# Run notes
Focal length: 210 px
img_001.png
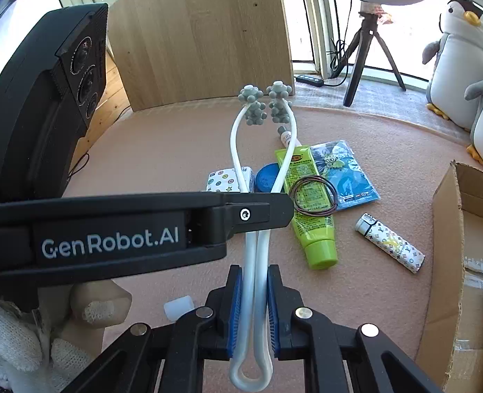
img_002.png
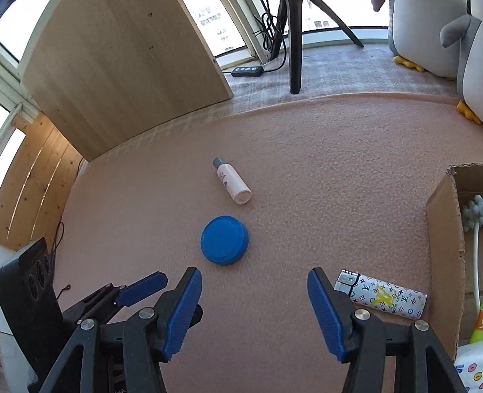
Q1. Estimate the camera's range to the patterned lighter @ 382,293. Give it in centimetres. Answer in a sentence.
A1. From the viewpoint of this photo, the patterned lighter @ 382,293 is 12.6 centimeters away.

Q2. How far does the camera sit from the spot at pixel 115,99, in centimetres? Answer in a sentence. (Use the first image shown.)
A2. The depth at the spot at pixel 115,99 is 64.4 centimeters.

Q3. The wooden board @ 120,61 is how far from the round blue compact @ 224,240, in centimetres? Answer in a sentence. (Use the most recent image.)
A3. The real-world distance between the round blue compact @ 224,240 and the wooden board @ 120,61 is approximately 37.5 centimeters.

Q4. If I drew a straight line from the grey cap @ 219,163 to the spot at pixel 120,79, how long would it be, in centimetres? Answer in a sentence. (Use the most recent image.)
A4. A string stretched from the grey cap @ 219,163 to the spot at pixel 120,79 would measure 29.8 centimeters.

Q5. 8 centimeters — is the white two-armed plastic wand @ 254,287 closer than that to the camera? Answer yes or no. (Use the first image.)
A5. no

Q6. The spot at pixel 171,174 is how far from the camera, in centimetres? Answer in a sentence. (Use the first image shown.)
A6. The distance from the camera to the spot at pixel 171,174 is 33.6 centimeters.

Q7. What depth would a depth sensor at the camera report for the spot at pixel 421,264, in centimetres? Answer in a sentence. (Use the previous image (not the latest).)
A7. In camera coordinates, the spot at pixel 421,264 has a depth of 14.4 centimeters.

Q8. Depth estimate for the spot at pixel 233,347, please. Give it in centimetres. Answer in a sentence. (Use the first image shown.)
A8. Relative to the camera, the spot at pixel 233,347 sits at a depth of 6.1 centimeters.

